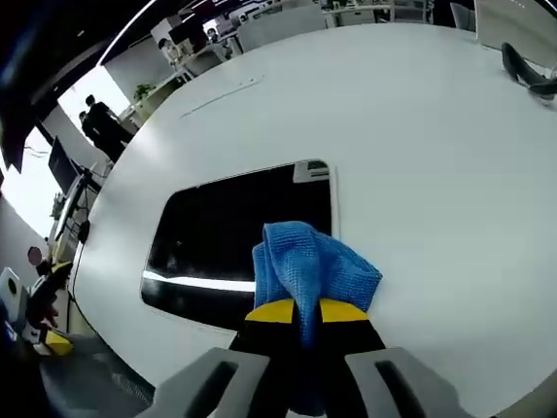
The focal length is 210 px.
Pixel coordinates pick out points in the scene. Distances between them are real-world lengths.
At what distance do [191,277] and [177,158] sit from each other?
254mm

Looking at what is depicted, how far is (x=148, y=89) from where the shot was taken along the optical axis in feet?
10.593

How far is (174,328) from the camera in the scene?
0.161 m

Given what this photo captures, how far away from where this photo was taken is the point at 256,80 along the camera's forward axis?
43.4 cm

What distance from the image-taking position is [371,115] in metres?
0.211

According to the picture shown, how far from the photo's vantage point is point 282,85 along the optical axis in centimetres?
35.4

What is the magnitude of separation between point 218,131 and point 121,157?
649mm

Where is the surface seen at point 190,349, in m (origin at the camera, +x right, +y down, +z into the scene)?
(-0.085, 0.129, 0.143)

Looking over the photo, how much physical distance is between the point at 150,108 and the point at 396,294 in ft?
14.418

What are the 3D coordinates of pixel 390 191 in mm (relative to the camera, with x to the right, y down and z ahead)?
(93, -15, 152)

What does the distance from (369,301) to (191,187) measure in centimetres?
24.6

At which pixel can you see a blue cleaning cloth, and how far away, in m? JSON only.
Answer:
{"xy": [312, 268], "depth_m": 0.103}

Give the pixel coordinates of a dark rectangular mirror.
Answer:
[235, 239]

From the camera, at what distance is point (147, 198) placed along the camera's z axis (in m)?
0.318

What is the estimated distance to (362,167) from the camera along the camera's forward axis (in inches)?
6.92

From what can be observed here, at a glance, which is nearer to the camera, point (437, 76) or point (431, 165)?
point (431, 165)

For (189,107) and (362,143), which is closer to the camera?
(362,143)

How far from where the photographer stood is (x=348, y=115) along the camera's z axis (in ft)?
0.739

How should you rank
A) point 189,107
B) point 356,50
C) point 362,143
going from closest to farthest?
point 362,143
point 356,50
point 189,107
